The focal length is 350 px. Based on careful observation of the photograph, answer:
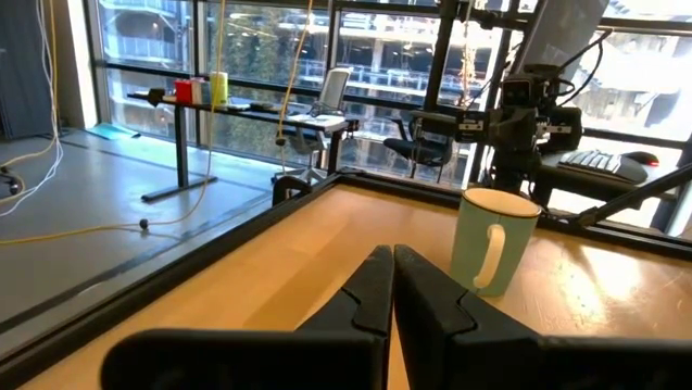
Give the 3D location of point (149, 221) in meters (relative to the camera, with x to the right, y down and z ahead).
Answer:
(-1.339, 0.178, 2.392)

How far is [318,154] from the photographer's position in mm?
2891

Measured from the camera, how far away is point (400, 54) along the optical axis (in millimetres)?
3102

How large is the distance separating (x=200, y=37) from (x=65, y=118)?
1970mm

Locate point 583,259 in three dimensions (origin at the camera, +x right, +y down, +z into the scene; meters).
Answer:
(0.408, 0.110, 0.592)

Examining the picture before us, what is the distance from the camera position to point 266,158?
371.8cm

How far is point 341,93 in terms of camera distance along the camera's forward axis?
9.325ft

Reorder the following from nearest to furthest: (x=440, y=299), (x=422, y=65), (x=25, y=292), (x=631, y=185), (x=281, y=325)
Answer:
(x=440, y=299) < (x=281, y=325) < (x=631, y=185) < (x=25, y=292) < (x=422, y=65)

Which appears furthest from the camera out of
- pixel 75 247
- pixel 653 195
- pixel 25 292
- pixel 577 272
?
pixel 75 247

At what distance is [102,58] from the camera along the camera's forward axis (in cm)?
404.4

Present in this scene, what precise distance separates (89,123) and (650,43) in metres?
5.396

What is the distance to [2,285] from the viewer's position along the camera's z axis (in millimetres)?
1645

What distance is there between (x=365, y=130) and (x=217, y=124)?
1628 mm

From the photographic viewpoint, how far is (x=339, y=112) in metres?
2.737

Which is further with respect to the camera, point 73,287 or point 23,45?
point 23,45

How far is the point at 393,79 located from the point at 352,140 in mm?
674

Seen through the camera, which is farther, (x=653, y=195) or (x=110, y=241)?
(x=110, y=241)

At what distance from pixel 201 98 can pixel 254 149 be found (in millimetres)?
1324

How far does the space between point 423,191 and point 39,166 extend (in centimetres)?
372.3

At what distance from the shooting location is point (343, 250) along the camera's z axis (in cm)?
52.3

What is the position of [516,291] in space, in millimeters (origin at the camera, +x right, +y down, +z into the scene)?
(229, 130, 465)

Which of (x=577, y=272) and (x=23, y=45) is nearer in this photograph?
(x=577, y=272)

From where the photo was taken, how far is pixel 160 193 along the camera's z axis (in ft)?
9.118
